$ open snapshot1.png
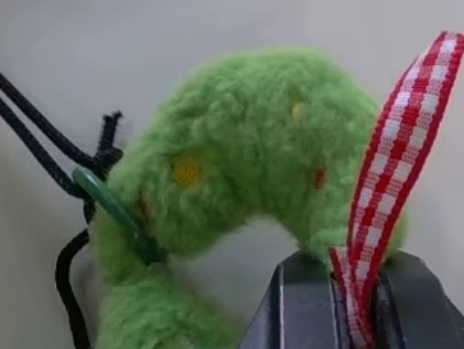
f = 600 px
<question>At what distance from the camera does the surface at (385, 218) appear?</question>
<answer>That's 2.9 inches.</answer>
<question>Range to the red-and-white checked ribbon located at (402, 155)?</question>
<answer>It's 2.8 inches away.</answer>
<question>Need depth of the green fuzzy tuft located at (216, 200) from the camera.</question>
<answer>4.0 inches from the camera.</answer>
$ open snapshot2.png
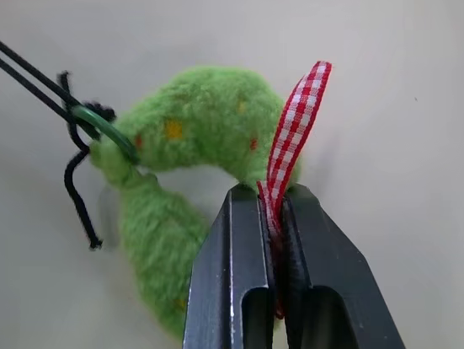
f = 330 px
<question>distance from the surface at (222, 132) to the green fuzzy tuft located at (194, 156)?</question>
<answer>0.4 inches</answer>
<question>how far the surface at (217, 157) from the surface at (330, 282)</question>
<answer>It comes to 2.0 inches.</answer>
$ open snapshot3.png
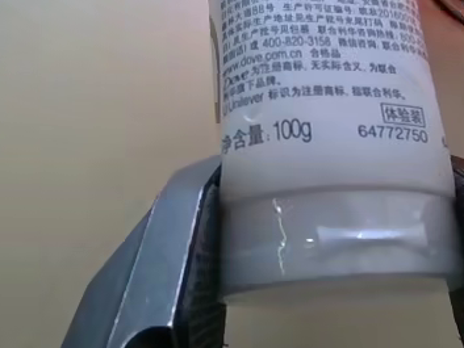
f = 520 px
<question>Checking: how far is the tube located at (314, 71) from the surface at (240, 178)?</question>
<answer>Somewhere around 0.8 inches.</answer>
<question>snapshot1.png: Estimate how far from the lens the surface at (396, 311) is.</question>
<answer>Approximately 2.7 inches.</answer>
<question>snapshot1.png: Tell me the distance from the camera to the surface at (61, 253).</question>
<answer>Looks like 4.6 inches.</answer>
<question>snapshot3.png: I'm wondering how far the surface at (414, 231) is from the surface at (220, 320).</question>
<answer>Roughly 1.2 inches in a straight line.</answer>
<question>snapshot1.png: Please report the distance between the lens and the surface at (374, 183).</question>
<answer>About 2.9 inches from the camera.</answer>
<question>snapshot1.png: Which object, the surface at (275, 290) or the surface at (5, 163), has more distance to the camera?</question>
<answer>The surface at (5, 163), it's more distant.</answer>
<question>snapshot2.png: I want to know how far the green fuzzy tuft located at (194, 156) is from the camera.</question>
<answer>Estimated at 3.8 inches.</answer>
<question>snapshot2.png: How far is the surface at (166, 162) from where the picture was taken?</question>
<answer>3.8 inches, roughly.</answer>
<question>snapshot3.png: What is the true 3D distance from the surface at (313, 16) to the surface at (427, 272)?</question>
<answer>approx 1.7 inches</answer>
